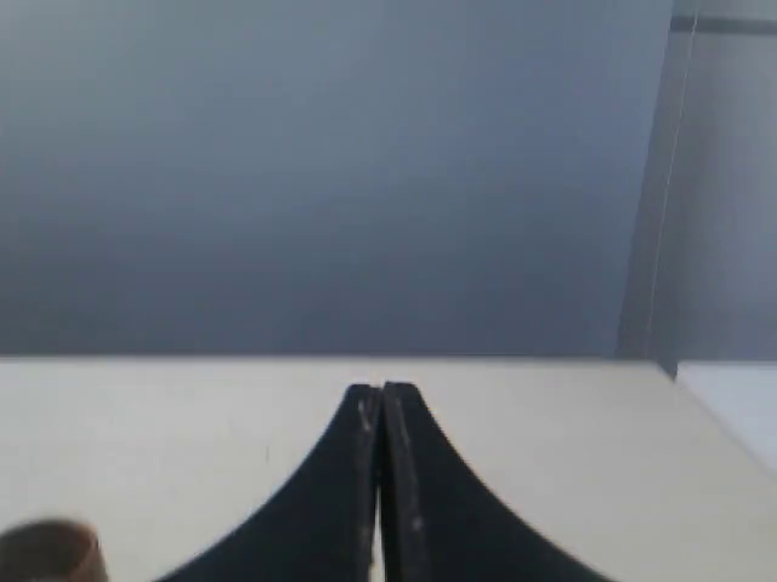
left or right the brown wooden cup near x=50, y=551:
left
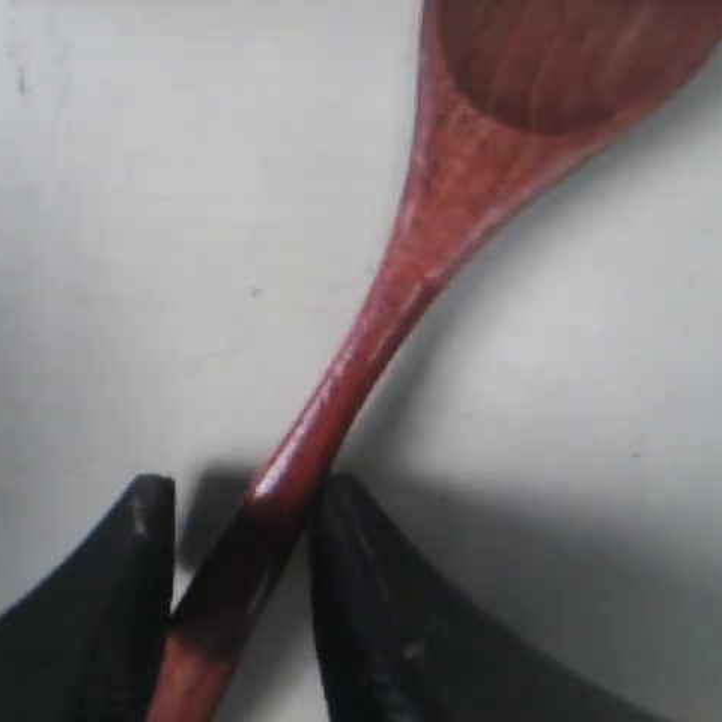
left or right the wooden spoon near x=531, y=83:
right
